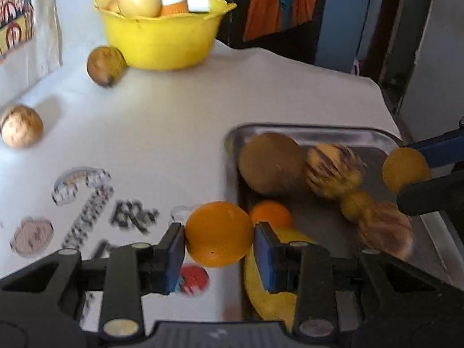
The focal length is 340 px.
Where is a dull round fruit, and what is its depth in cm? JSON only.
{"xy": [272, 161], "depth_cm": 27.1}
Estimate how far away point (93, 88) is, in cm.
42.6
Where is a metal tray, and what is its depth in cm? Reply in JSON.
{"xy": [439, 253], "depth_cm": 23.2}
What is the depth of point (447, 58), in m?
1.123
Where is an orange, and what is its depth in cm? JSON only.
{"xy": [219, 231], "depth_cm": 15.0}
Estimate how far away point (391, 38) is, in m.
2.069
